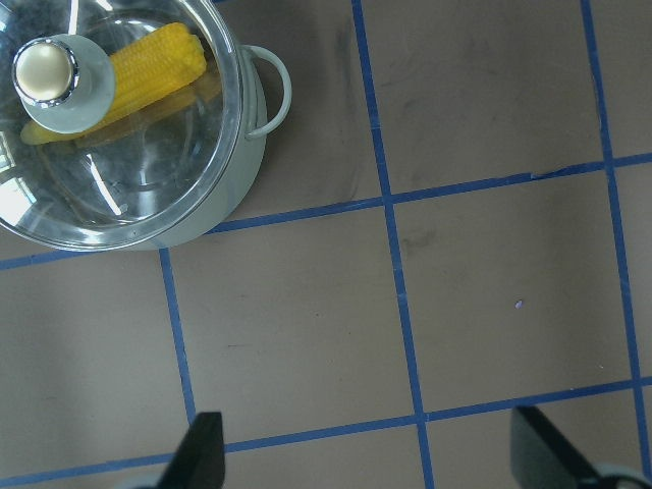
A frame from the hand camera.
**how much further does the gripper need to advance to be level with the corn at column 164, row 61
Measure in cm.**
25.9 centimeters

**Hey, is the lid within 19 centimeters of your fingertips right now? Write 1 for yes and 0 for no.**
0

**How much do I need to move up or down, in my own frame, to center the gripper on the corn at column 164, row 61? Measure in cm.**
19.1 centimeters up

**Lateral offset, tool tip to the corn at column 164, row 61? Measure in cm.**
15.2 centimeters left

